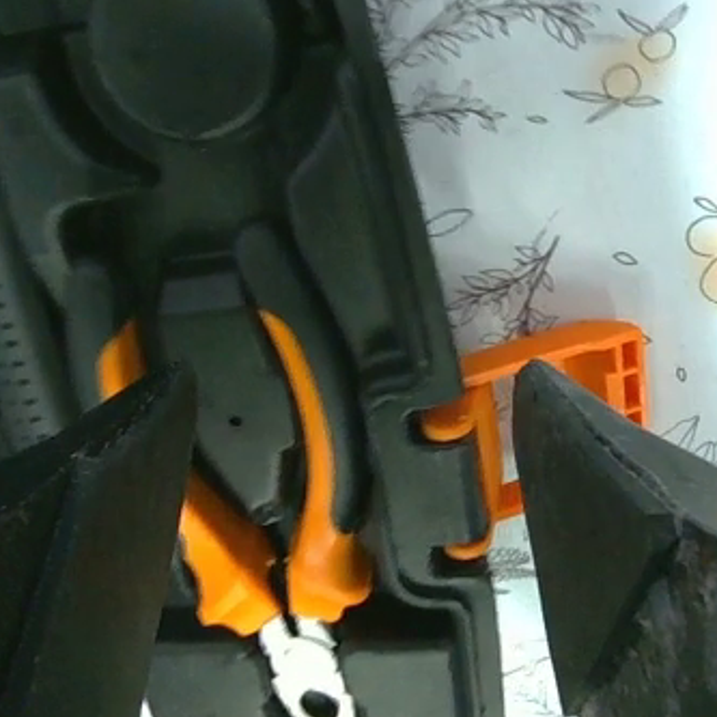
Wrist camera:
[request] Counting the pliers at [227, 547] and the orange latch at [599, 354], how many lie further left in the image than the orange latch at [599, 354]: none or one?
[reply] One
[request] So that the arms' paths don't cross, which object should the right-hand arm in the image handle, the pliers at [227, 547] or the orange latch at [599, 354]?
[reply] The orange latch
